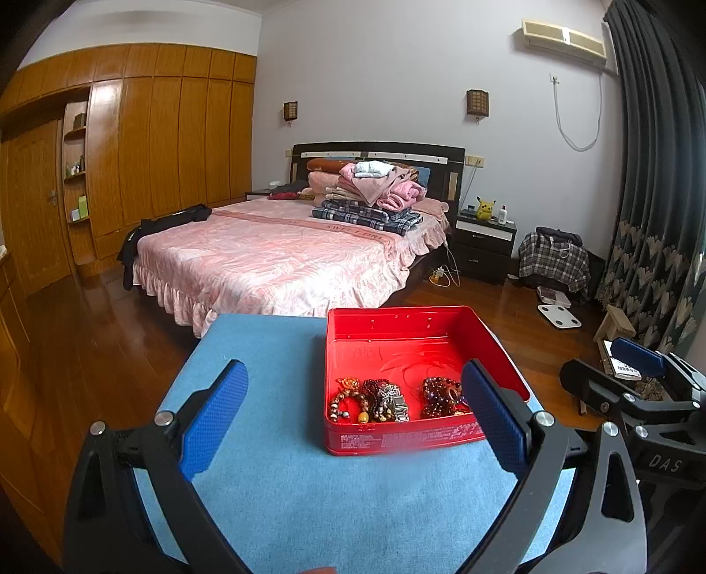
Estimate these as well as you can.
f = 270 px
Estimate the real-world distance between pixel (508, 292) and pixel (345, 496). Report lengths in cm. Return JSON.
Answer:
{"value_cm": 200.3}
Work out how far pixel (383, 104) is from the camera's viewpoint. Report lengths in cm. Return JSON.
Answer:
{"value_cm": 218.1}
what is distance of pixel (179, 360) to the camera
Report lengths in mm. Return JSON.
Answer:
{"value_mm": 1143}
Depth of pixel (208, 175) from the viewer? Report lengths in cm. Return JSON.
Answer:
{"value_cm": 278.9}
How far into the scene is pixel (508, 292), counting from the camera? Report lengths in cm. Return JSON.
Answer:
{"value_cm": 182.8}
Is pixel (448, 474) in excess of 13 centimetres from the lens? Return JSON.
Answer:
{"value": true}
